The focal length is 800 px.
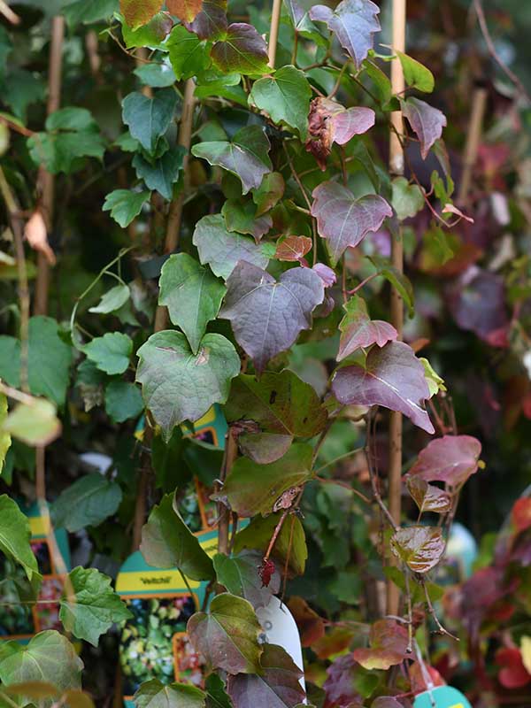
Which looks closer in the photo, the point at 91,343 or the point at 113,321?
the point at 91,343

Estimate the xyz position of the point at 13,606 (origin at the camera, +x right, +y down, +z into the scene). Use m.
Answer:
(-0.27, 0.27, 0.86)

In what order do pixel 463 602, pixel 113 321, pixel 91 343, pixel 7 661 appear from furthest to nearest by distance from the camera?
pixel 463 602
pixel 113 321
pixel 91 343
pixel 7 661

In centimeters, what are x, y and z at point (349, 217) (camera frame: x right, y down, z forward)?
(7, -11, 67)

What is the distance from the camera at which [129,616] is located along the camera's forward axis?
0.70m

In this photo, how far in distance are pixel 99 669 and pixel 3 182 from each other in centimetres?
57

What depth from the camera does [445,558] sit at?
41.1 inches

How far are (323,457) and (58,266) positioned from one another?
438 millimetres

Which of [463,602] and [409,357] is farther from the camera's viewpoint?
[463,602]

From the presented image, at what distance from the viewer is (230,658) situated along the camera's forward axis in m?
0.64

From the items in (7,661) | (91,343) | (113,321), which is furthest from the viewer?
(113,321)

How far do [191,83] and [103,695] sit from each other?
648mm

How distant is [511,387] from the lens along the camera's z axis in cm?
133

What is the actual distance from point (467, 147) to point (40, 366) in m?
1.02

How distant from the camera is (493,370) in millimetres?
1386

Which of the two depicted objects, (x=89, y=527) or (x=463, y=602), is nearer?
(x=89, y=527)

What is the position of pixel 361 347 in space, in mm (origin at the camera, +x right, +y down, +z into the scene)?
(76, -5, 640)

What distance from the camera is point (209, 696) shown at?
0.67 metres

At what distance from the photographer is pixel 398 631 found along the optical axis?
0.73m

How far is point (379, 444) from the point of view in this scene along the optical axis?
4.12 ft

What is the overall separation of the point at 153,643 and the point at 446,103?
4.06 ft

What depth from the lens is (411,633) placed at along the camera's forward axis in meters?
0.74

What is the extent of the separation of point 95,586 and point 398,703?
28 cm
